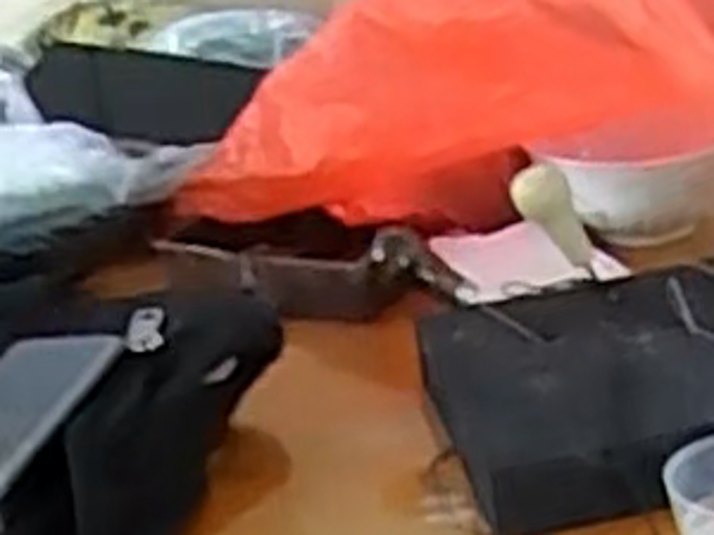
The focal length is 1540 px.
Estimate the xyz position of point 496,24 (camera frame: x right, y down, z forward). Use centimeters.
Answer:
(6.4, -11.0, 70.3)

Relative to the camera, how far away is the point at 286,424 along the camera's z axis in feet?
2.18

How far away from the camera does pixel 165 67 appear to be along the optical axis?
0.92 meters

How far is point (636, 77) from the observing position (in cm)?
68.8

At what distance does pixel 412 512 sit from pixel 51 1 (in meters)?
0.51

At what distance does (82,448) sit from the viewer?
56.6 centimetres

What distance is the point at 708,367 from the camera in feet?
1.90

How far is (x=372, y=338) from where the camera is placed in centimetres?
72.4

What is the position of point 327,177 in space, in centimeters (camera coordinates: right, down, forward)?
(-1.4, -4.5, 77.3)

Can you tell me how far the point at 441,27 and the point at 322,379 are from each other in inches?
6.73

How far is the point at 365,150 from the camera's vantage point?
77.1 centimetres

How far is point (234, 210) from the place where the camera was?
817 mm

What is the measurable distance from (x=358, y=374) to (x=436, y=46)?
0.516 ft

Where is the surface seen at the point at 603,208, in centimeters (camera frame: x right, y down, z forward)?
(12.1, -2.9, 75.3)

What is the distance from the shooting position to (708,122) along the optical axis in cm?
70.5
